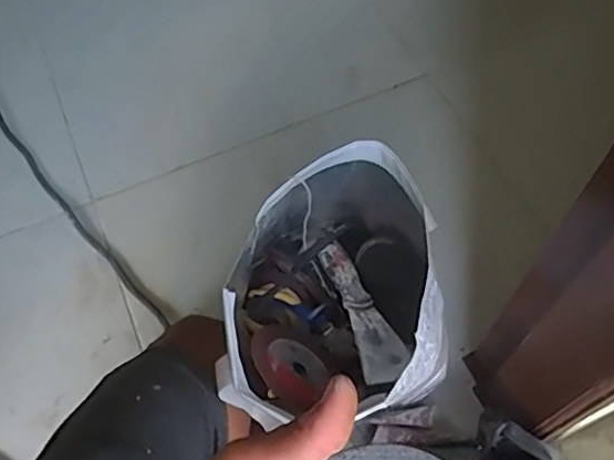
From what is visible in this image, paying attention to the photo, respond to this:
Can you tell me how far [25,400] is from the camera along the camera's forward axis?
2.326ft

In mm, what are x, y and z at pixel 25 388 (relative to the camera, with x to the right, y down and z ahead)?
(-318, 180, 712)

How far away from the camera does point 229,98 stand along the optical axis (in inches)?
39.91

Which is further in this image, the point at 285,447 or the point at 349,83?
the point at 349,83

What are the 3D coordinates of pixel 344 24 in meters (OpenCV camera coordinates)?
(0.061, -0.331, 1.021)

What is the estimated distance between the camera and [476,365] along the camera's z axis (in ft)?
2.31

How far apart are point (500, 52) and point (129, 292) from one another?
2.140 ft

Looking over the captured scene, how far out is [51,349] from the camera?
28.67 inches

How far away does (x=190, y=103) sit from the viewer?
101.9 centimetres

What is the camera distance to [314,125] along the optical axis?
86.6 cm

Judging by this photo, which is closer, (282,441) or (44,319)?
(282,441)

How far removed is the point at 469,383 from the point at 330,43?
0.58m

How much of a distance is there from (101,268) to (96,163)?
0.23m

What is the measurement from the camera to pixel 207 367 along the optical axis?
1.787ft

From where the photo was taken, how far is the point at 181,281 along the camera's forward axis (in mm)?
771

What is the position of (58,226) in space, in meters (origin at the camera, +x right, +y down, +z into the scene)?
(-0.321, -0.005, 0.810)

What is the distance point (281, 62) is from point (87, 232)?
0.43m

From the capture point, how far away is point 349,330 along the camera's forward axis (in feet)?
2.01

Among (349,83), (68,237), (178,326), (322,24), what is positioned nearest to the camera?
(178,326)

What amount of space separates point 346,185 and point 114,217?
0.35 metres

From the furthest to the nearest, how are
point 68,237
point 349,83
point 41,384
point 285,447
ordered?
point 349,83 > point 68,237 > point 41,384 > point 285,447

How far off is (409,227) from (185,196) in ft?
1.08
